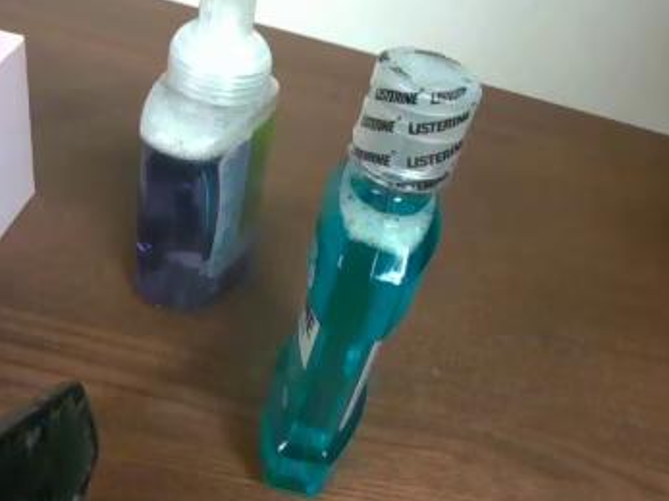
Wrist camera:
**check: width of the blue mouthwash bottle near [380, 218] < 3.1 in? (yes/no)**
Yes.

